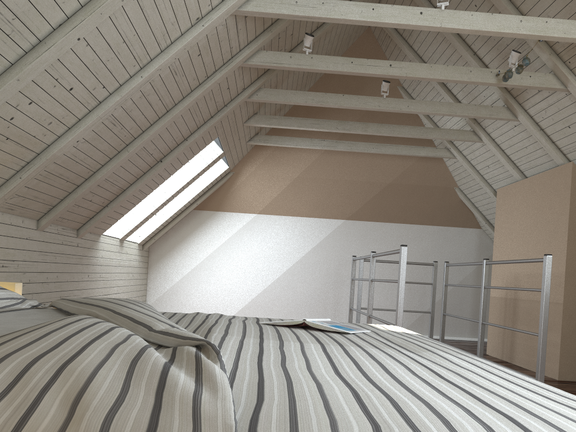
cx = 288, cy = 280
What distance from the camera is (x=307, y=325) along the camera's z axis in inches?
56.6

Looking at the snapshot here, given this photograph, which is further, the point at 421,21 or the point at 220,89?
the point at 220,89

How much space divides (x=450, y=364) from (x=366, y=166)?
14.7 feet

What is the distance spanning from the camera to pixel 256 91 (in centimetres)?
357

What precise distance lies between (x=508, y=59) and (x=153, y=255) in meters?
3.92

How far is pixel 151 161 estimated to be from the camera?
133 inches

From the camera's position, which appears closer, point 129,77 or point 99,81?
point 99,81

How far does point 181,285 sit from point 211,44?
337cm

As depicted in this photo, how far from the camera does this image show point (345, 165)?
5.25 meters

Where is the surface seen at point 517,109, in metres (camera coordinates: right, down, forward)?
(1.66, -1.23, 3.58)

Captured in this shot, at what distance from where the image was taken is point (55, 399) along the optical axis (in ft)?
1.83

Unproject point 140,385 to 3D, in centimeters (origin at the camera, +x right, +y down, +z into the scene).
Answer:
(-18, 13, 60)

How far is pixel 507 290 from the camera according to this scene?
4299mm

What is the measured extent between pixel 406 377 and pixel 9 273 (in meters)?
2.42

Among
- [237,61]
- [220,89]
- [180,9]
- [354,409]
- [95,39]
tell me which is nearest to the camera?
[354,409]

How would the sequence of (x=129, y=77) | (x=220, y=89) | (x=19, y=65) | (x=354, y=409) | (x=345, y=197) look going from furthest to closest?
(x=345, y=197)
(x=220, y=89)
(x=129, y=77)
(x=19, y=65)
(x=354, y=409)

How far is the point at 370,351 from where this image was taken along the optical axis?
110 cm

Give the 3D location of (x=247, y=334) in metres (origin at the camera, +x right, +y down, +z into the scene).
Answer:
(-0.10, 0.13, 1.19)

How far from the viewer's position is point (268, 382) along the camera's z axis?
737mm

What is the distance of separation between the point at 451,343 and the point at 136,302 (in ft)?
14.5

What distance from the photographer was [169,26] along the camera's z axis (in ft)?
7.08

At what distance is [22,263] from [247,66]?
1.73 metres

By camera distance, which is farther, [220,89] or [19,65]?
[220,89]
